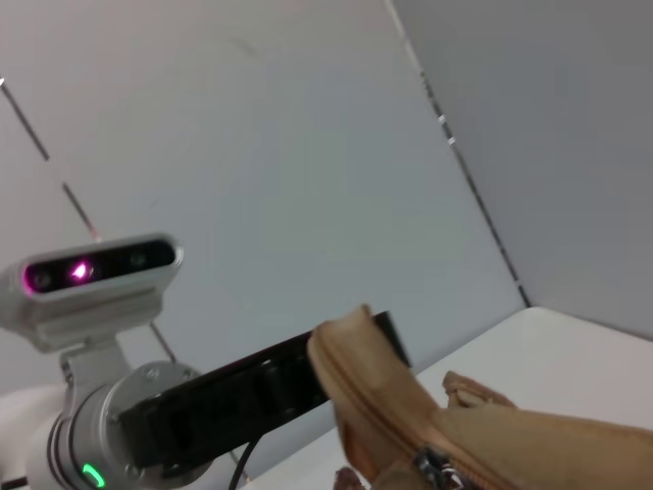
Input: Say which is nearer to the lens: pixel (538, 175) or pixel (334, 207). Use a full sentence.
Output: Of pixel (538, 175) and pixel (334, 207), the lower depth value goes to pixel (538, 175).
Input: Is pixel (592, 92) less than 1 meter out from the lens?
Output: yes
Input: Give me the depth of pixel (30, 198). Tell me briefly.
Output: The camera is separated from pixel (30, 198) by 0.626 meters.
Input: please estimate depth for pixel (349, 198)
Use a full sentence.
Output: The distance from the camera to pixel (349, 198) comes out to 0.709 meters.
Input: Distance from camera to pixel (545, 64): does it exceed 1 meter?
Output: no
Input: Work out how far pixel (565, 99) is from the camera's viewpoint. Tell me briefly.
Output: The range from the camera to pixel (565, 99) is 0.527 meters.
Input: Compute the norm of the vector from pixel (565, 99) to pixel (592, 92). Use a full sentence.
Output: Measured in 3D, the distance from pixel (565, 99) to pixel (592, 92) is 0.033 meters.
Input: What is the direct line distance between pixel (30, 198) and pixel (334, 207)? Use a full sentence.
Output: A straight line from pixel (30, 198) to pixel (334, 207) would be 0.315 meters long.
